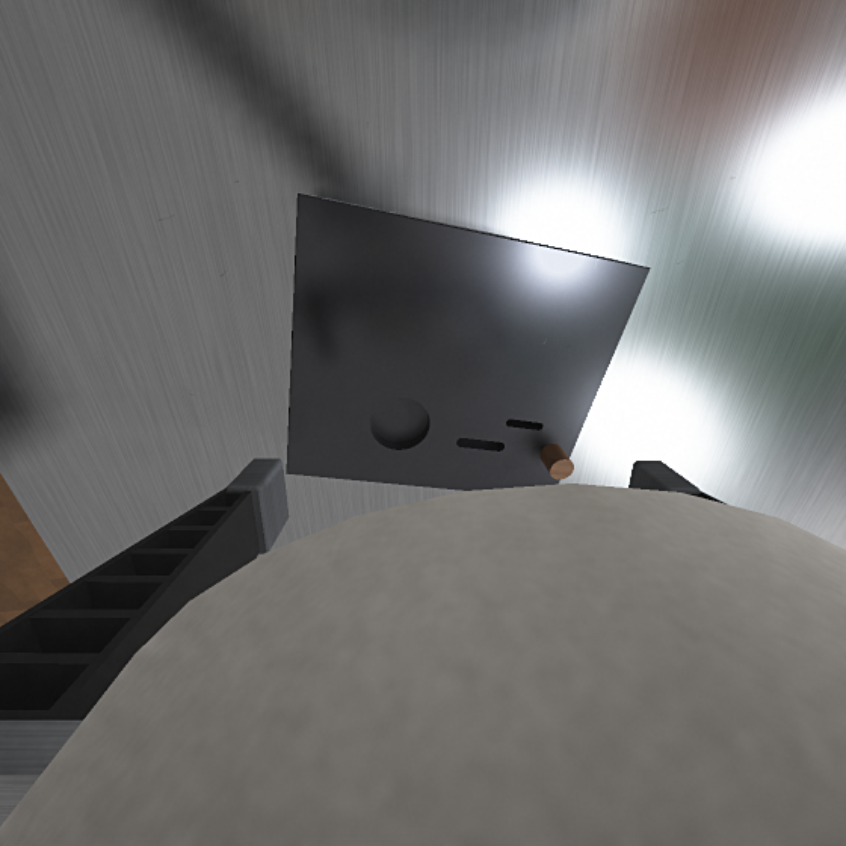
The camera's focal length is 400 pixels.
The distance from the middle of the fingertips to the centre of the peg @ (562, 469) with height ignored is 7.2 centimeters.
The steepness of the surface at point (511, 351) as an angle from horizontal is 0°.
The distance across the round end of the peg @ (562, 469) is 1.1 centimeters.
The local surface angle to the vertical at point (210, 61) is 90°.
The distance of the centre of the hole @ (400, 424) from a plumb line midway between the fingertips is 2.2 centimeters.
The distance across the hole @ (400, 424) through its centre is 2.7 centimeters.
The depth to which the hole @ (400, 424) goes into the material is 0.7 centimeters.
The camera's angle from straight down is 29°.
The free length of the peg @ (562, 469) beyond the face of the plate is 1.4 centimeters.
